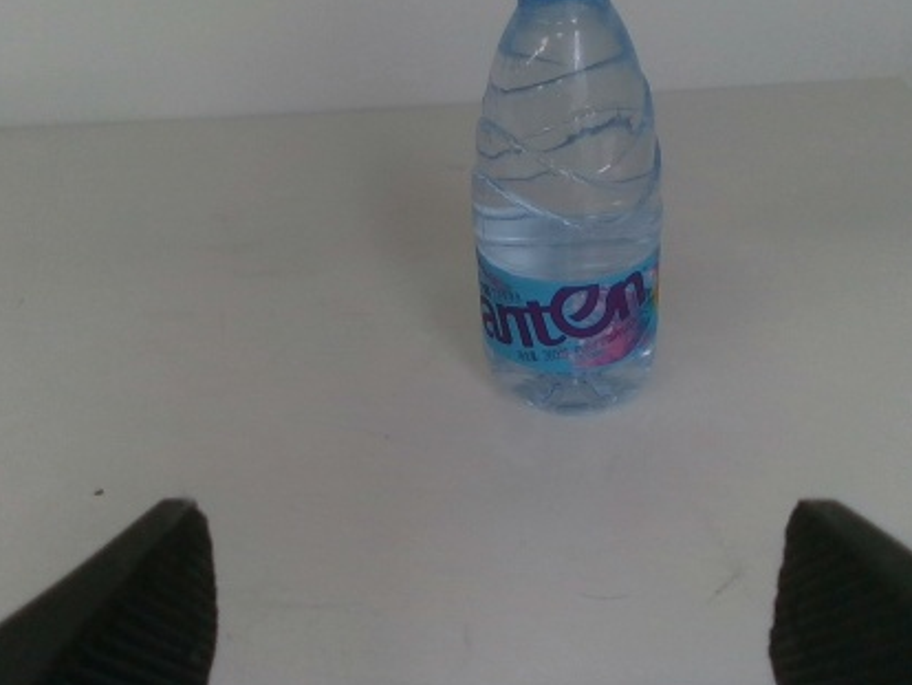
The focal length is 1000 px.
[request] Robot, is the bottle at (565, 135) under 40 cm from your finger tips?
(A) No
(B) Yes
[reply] B
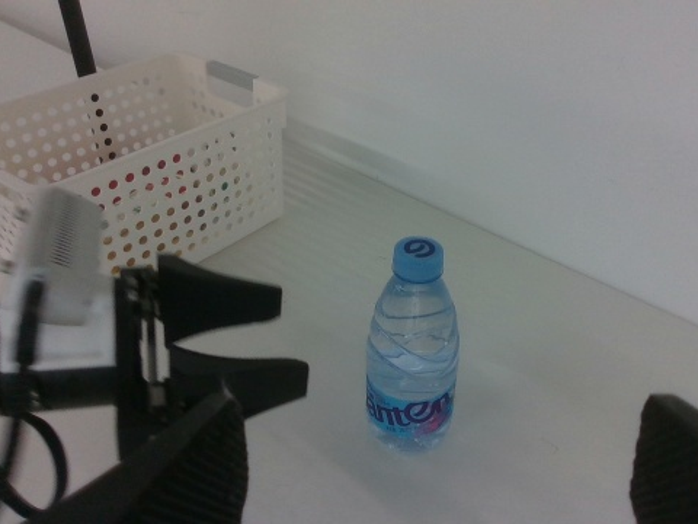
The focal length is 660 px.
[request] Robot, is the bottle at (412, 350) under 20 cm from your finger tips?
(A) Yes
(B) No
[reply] B
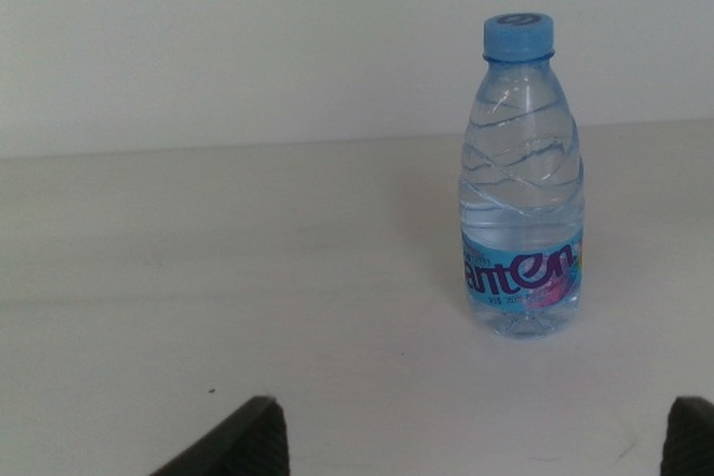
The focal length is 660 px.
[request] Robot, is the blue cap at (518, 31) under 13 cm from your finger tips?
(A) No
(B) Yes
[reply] A
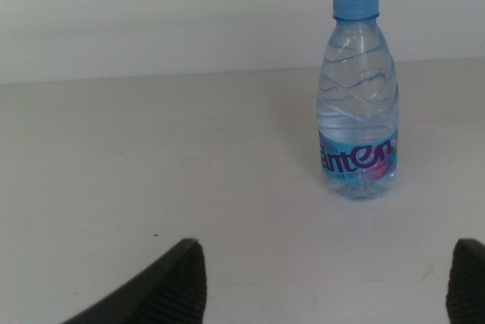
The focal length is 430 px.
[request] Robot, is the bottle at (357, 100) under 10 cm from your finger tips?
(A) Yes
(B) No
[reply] B
